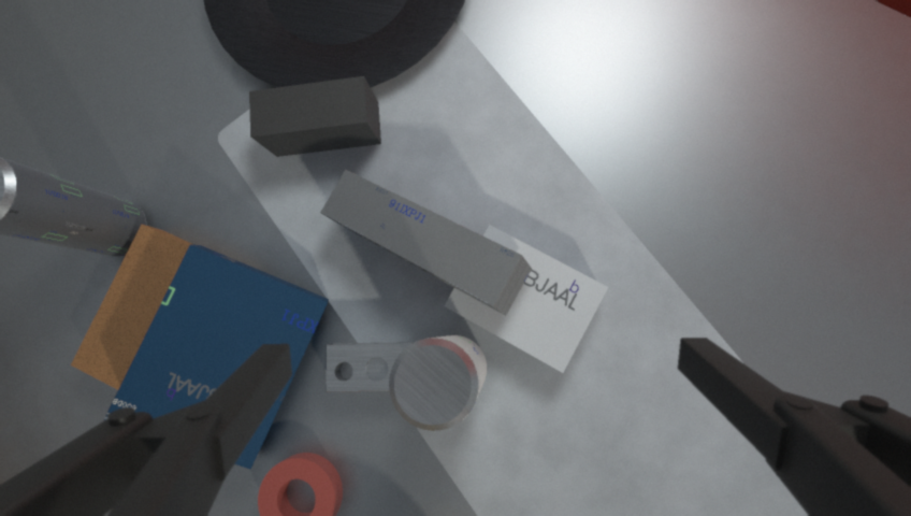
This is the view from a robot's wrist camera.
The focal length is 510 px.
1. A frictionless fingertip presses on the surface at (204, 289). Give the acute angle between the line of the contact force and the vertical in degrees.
20 degrees
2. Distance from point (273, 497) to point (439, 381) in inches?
8.5 inches
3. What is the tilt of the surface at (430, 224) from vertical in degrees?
76 degrees
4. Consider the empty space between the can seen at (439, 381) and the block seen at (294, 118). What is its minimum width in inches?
7.2 inches
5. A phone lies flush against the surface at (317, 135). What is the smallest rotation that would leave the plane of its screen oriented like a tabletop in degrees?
90 degrees
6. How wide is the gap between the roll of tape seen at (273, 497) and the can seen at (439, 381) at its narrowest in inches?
4.1 inches
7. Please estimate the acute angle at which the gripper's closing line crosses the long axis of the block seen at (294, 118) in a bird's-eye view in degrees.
4 degrees
